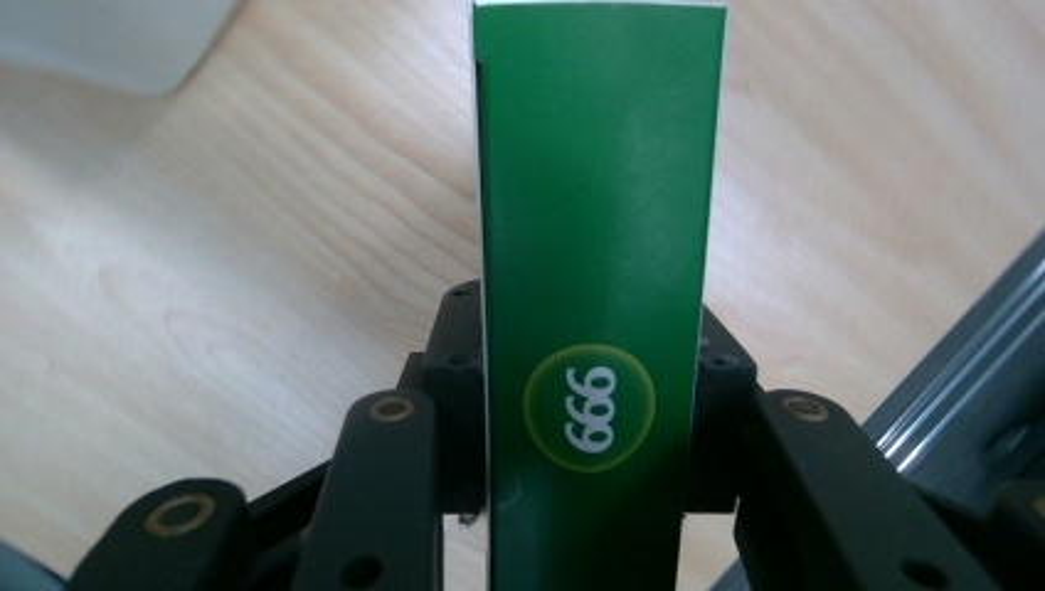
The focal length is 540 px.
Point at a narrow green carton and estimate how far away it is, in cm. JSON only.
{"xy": [597, 70], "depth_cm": 6.0}
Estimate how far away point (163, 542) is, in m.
0.052
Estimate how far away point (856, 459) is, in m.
0.063
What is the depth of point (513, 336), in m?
0.068
